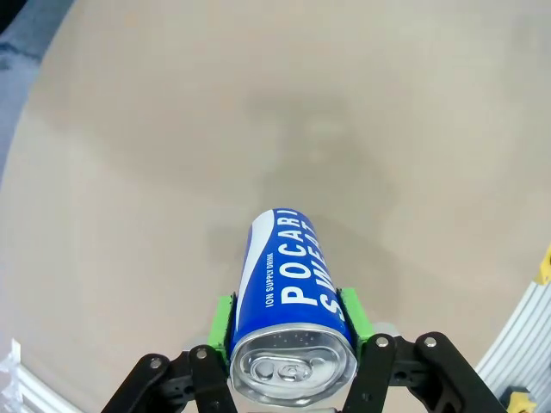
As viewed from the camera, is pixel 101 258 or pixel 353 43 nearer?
pixel 353 43

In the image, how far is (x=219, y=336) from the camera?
0.115 m

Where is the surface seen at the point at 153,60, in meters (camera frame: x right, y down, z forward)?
(-0.116, -0.146, 0.239)

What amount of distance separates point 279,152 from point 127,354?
10.37 inches

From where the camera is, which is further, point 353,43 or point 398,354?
point 353,43

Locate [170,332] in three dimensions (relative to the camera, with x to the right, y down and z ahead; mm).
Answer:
(-111, 109, 282)

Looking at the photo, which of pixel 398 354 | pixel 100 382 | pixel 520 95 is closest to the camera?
pixel 398 354

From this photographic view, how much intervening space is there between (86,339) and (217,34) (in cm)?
34.5

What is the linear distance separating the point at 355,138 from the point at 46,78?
32.6 cm

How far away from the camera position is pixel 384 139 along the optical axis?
0.244m

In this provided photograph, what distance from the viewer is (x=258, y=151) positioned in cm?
25.0

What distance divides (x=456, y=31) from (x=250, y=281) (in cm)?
28.7

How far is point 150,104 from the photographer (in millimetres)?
246

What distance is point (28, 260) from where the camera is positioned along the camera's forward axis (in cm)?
27.7

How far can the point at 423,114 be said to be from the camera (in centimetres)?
23.9

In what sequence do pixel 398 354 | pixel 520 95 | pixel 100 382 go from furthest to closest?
pixel 100 382 → pixel 520 95 → pixel 398 354

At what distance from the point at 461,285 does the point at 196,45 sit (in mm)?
331

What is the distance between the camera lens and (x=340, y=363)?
11.0cm

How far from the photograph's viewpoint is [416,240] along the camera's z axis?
25.8 centimetres

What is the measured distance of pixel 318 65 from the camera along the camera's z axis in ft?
0.774

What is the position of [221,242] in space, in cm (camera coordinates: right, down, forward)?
(-5.2, 1.7, 26.4)

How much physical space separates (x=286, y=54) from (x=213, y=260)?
0.188 m

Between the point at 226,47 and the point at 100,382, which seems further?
the point at 100,382
